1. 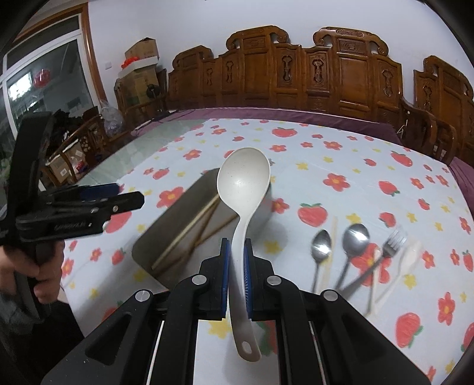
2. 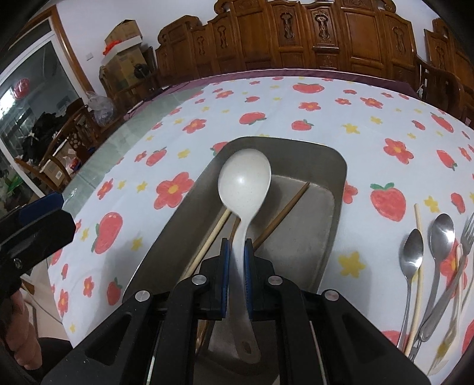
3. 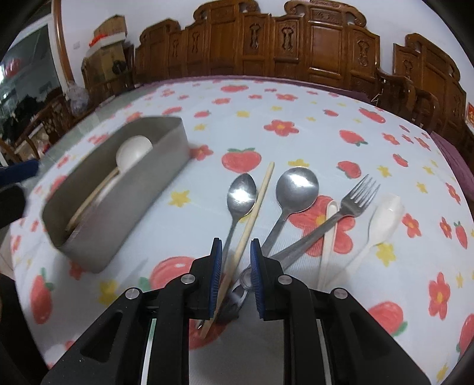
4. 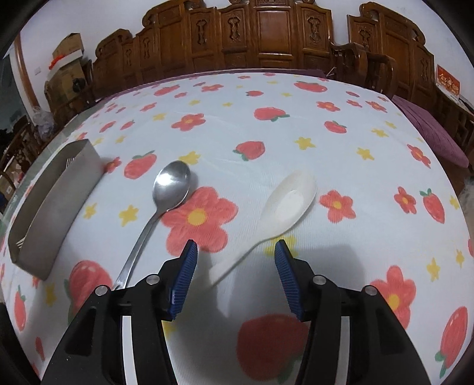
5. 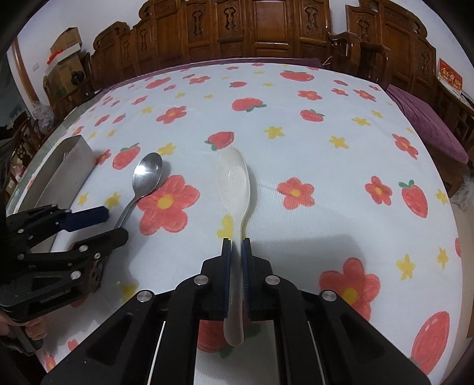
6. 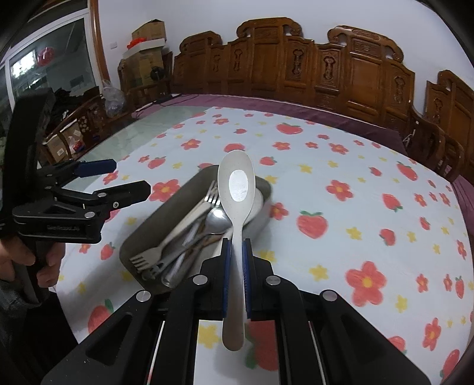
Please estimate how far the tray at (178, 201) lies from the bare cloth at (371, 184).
Approx. 381mm

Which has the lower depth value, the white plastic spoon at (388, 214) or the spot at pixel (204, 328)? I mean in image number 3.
The spot at pixel (204, 328)

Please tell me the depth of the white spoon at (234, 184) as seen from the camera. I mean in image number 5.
Approx. 163mm

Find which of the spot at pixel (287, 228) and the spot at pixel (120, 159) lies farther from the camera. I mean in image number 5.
The spot at pixel (120, 159)

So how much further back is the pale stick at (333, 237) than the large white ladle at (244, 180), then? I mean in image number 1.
Approx. 70mm

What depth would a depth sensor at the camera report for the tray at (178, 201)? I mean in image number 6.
Approx. 265mm

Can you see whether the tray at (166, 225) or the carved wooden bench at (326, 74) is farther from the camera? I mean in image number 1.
The carved wooden bench

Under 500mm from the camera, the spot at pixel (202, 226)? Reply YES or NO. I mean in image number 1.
YES

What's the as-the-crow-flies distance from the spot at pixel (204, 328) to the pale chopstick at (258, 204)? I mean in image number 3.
Approx. 122mm

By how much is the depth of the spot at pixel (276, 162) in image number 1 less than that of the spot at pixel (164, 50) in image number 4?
513mm

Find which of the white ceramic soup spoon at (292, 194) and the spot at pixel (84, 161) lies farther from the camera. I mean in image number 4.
The spot at pixel (84, 161)

